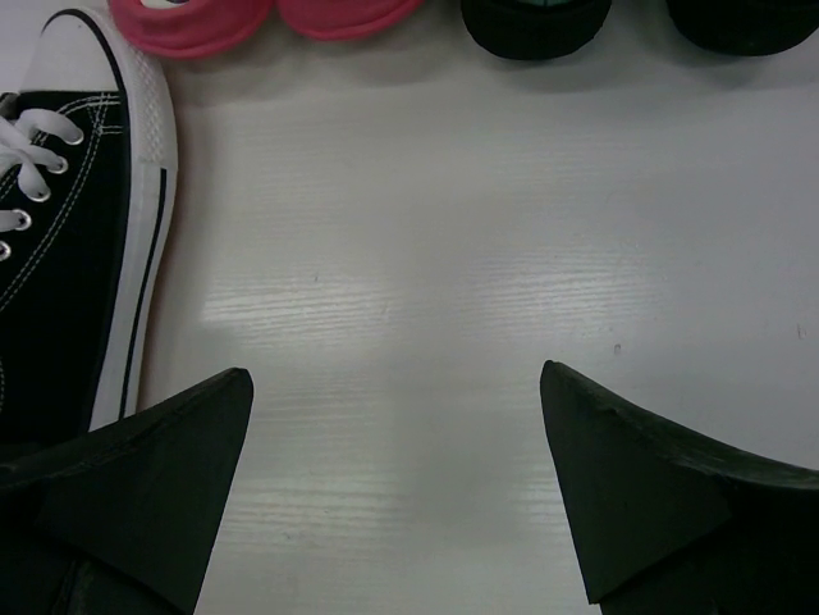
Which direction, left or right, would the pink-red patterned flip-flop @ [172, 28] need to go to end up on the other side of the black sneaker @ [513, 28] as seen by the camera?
Right
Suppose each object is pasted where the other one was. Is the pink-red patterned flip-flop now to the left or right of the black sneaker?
Right
